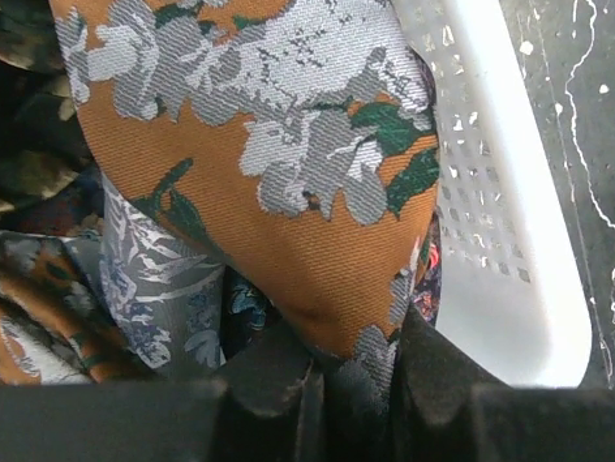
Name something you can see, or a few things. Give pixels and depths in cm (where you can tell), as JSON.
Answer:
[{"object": "tie", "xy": [257, 225]}, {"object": "basket", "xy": [485, 146], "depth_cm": 19.3}]

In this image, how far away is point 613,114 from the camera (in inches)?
11.20

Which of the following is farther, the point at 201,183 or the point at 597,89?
the point at 597,89

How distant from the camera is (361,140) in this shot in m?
0.079

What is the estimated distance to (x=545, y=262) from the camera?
0.195m

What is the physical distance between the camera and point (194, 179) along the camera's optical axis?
85mm

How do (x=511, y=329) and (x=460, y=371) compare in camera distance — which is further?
(x=511, y=329)

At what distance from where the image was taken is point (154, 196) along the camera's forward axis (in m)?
0.088

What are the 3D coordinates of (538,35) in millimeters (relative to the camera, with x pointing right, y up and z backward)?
(119, 100, -275)

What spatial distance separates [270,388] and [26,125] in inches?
7.53

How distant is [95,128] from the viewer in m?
0.088

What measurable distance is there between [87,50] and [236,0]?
24 millimetres

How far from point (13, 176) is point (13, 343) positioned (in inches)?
2.55

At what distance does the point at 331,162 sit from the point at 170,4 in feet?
0.104

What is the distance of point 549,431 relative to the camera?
0.031 meters

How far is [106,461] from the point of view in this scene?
0.033 m

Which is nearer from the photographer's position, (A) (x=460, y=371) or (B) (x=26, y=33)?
(A) (x=460, y=371)

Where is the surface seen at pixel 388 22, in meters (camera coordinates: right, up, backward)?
(0.012, 0.030, -0.080)
